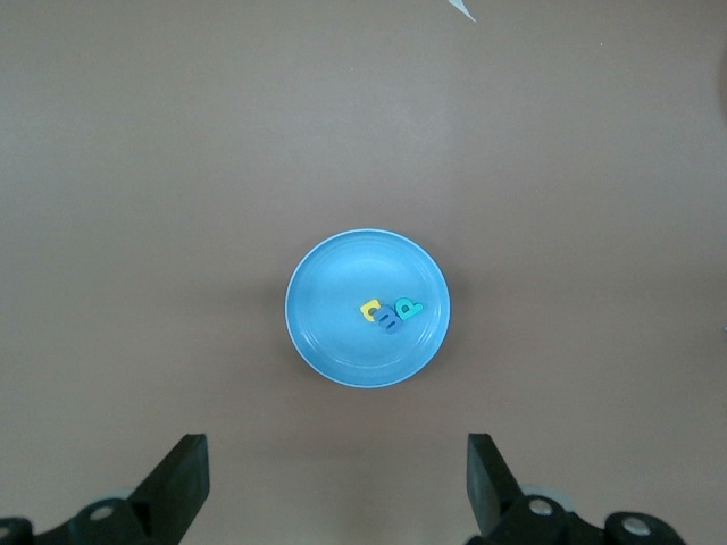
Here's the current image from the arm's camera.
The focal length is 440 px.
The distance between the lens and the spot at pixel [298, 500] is 60.4 centimeters.
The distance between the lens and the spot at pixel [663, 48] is 49.7 centimeters.
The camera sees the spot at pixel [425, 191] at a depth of 52.7 centimeters.
